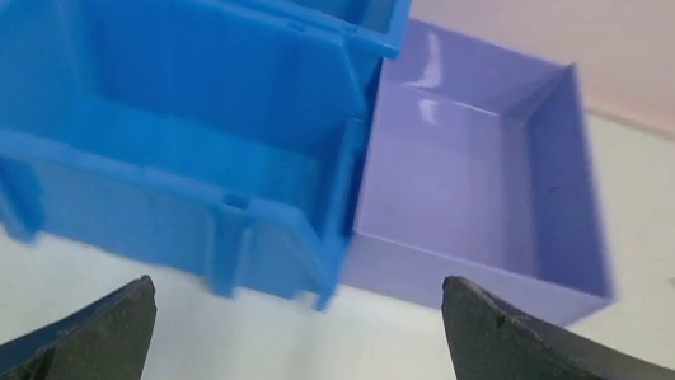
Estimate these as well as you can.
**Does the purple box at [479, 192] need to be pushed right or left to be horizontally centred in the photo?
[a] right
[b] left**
b

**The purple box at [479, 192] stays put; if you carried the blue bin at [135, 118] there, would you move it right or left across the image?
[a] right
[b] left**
a

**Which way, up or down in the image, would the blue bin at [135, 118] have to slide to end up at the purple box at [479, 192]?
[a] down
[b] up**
a

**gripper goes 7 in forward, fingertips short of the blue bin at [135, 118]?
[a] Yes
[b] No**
a

